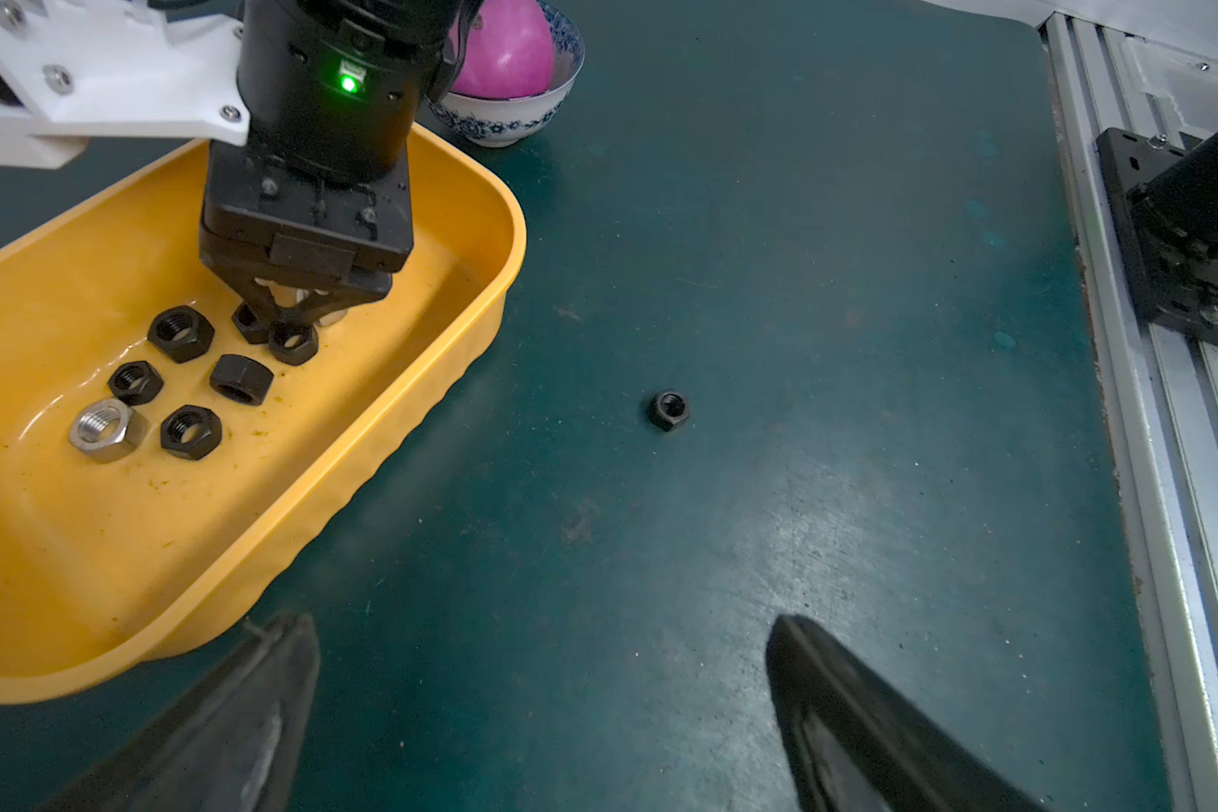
Which side of the pink ball located at column 509, row 59 is the nut located at column 179, row 332 on, right or left?

Left

Reading this image like a line of Arabic text, which would you reach first, the nut located at column 179, row 332 or the pink ball located at column 509, row 59?

The pink ball

